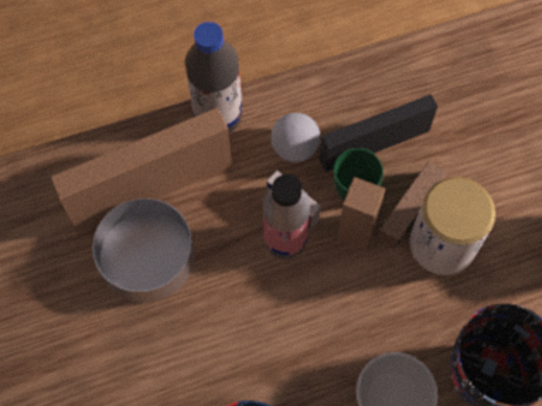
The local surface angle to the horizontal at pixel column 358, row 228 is 90 degrees.
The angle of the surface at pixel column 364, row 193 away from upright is 90 degrees.
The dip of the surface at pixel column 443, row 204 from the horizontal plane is 0 degrees.
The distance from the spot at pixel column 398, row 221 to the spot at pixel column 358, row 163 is 90 millimeters.
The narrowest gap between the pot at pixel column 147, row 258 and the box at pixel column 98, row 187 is 6 millimeters.
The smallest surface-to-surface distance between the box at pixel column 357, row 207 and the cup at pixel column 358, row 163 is 9 millimeters.
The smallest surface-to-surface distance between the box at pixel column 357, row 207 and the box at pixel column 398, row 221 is 7 millimeters.
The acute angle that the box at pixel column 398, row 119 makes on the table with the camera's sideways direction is 23 degrees.
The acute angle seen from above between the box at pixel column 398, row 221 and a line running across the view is 54 degrees.
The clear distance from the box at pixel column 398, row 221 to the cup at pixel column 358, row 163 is 28 millimeters.
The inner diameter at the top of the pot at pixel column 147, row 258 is 104 millimeters.
